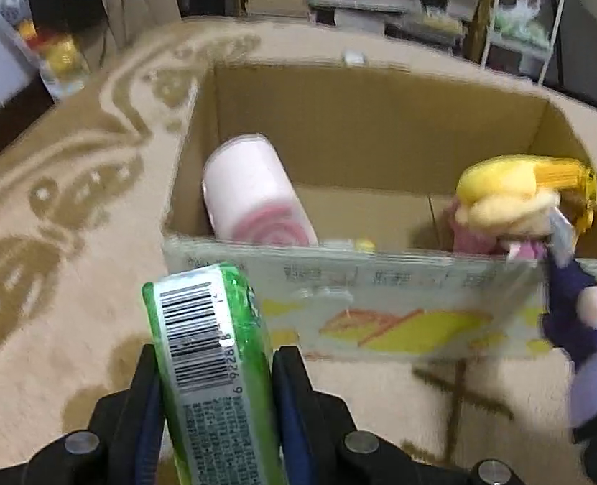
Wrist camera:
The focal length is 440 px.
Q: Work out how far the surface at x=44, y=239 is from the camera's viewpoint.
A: 30.7 cm
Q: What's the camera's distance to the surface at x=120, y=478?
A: 6.7 cm
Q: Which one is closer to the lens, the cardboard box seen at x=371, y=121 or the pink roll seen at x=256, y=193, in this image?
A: the pink roll
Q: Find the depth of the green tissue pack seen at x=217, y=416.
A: 9.9 cm
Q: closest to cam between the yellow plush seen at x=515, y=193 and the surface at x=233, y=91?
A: the yellow plush seen at x=515, y=193
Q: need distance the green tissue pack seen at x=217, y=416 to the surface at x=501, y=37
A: 120.9 cm
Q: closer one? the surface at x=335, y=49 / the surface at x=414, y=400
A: the surface at x=414, y=400
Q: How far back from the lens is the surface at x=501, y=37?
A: 99.8 cm
